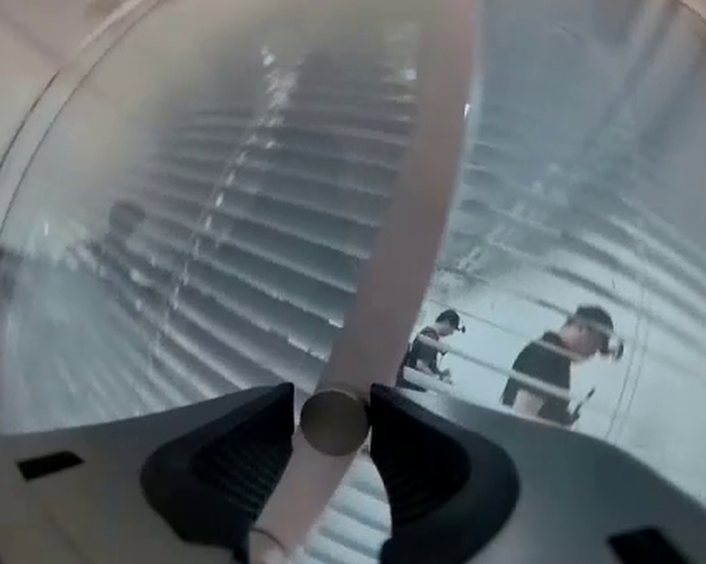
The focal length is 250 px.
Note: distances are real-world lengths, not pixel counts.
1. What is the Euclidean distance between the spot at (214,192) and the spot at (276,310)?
12.9 cm.
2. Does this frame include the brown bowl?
Nope.
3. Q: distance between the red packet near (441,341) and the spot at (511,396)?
No red packet visible.
